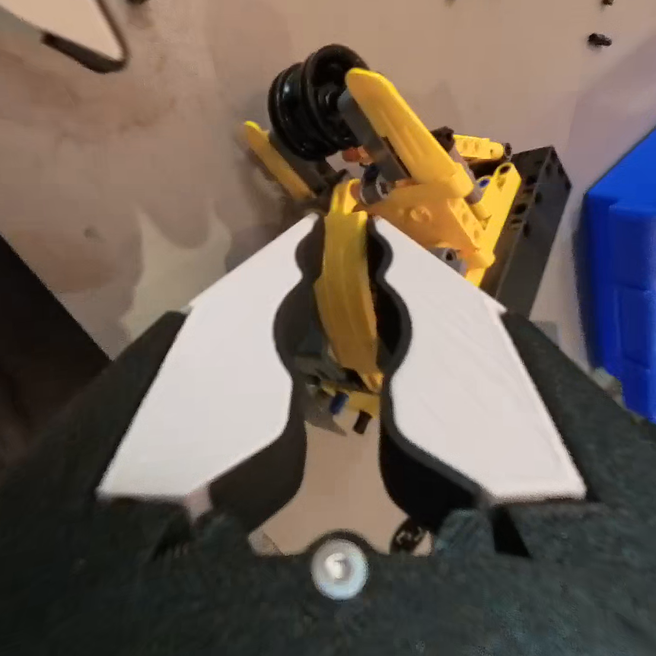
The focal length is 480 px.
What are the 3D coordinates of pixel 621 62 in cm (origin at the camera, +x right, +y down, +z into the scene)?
(18.5, -16.7, 27.0)

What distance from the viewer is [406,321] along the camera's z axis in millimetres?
95

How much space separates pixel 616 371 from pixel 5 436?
1.353 ft

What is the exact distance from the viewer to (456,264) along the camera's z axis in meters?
0.15

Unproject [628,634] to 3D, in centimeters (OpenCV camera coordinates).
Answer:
(3.0, 3.0, 5.0)

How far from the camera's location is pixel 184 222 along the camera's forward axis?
0.559 feet

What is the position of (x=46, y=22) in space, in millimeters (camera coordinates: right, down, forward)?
(-46, -51, 75)

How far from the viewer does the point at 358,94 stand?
0.12 m

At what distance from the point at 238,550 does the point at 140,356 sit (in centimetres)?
4.1

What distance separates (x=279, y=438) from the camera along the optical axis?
0.07m

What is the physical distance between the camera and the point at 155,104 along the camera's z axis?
0.491 ft

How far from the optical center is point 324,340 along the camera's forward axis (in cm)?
16.3

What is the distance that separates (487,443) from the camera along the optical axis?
72 mm

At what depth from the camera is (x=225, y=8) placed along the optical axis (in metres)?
0.15

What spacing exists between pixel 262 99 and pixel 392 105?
66 mm
